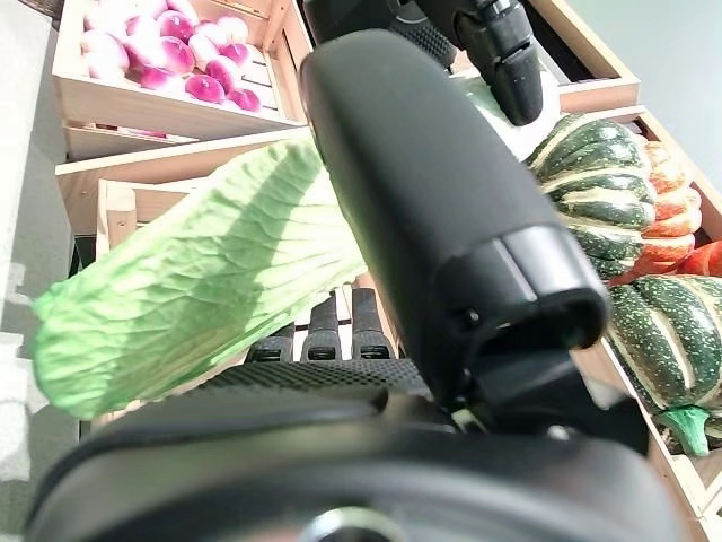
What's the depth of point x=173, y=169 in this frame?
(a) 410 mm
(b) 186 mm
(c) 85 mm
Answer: a
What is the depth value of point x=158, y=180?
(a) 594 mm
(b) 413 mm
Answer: b
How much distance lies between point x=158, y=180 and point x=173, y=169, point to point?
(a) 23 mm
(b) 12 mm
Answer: a
